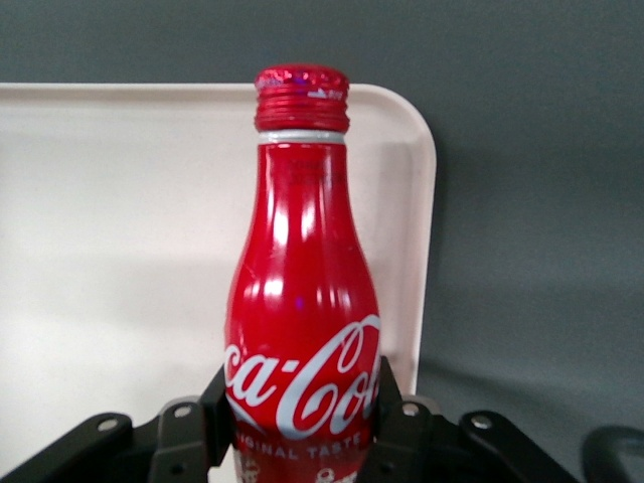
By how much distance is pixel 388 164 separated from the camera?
184 millimetres

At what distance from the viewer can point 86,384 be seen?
214mm

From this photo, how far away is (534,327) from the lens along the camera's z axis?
6.73 inches

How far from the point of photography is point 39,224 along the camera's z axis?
220 millimetres

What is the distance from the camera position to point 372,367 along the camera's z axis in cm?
11.7

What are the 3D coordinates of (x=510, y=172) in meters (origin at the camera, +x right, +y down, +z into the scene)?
(0.083, -0.032, 0.175)

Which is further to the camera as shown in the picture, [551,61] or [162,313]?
[162,313]

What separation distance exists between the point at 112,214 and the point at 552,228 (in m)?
0.223

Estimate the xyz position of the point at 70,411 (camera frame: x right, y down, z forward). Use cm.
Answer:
(-14.3, 9.5, 21.5)

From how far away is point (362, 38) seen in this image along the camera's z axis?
0.620ft

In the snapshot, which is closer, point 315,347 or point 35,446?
point 315,347

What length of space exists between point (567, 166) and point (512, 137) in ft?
0.087

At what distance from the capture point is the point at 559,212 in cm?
17.0

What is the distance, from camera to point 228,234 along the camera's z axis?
19.9 centimetres

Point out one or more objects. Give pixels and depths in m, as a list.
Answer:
- tray [122, 253]: 0.211 m

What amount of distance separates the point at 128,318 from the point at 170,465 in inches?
5.99

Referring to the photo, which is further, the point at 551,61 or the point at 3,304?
the point at 3,304

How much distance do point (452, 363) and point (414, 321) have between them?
0.083 ft
